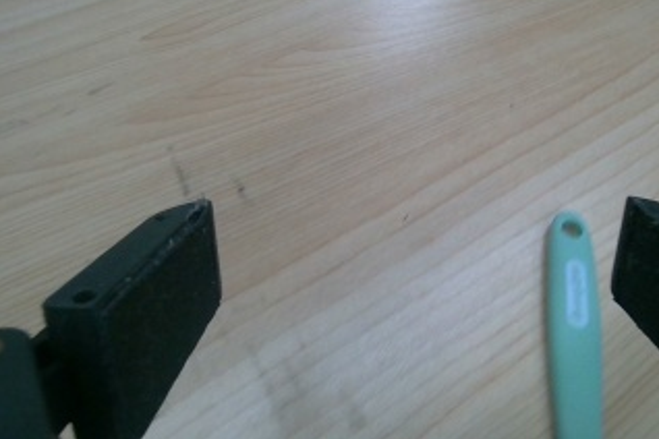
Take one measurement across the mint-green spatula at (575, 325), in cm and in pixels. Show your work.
True size ≈ 1.8 cm
Edge pixels: (546, 327), (599, 325)
Size in the image = √((599 − 546)² + (327 − 325)²) = 53 px
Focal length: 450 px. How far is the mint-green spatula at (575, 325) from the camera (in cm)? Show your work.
Distance = focal length × true size / size in the image = 450 × 1.8 / 53 = 15.3 cm
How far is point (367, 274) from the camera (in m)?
0.17
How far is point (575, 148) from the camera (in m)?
0.20
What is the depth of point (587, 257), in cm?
16.8
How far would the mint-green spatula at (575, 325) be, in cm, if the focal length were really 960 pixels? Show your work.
Distance = focal length × true size / size in the image = 960 × 1.8 / 53 = 32.6 cm
